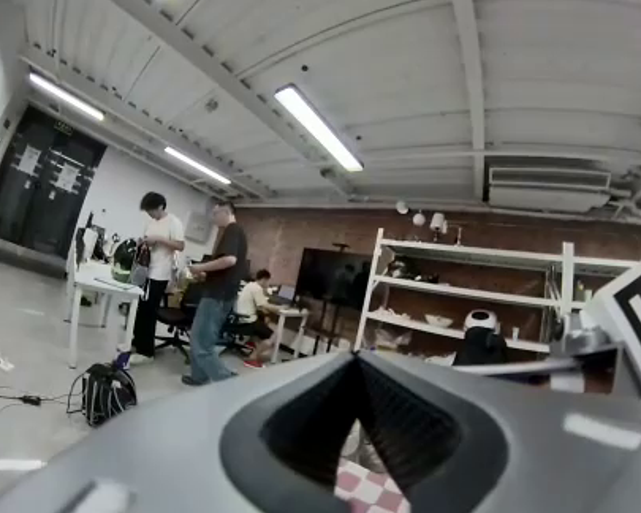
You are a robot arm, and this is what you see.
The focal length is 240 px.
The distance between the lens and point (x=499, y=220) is 2.5 meters.
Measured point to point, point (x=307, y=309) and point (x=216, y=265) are 2.0 meters apart.
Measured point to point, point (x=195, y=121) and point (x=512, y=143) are 3.9 meters apart.
